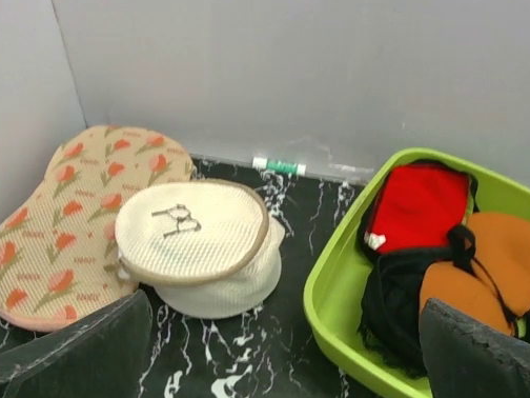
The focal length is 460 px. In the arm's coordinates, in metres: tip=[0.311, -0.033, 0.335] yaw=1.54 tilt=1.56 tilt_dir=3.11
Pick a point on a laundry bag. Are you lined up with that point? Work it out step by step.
Laundry bag: at (219, 292)
Going straight down, the gripper lands: below the image
Offset right in the image ≈ -0.035 m
Offset up in the image ≈ 0.181 m
Image right, in the arm's axes = (cos(yaw), sin(yaw)) = (cos(1.54), sin(1.54)) = (0.031, 1.000)
Image up, in the arm's axes = (-sin(yaw), cos(yaw)) = (-1.000, 0.031)
Move = offset right × image right + offset up × image up = -0.035 × (0.031, 1.000) + 0.181 × (-1.000, 0.031) = (-0.182, -0.029) m
Target = tip + move = (0.311, -0.033) + (-0.182, -0.029) = (0.129, -0.062) m
Length of the move = √((-0.182)² + (-0.029)²) = 0.184 m
Lined up (within 0.02 m)? 0.184 ≥ 0.02, so no
